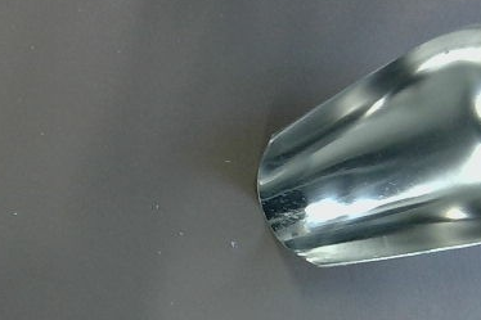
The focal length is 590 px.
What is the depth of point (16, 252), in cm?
31.1
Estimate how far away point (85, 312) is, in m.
0.31
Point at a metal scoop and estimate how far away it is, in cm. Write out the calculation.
Pixel: (435, 156)
Edge pixels: (399, 59), (430, 250)
Span in pixels = √((430 - 399)² + (250 - 59)²) = 193 px
Physical span ≈ 9.3 cm
Distance = focal length × physical span / span in pixels = 590 × 9.3 / 193 = 28.4 cm
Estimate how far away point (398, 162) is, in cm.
28.3
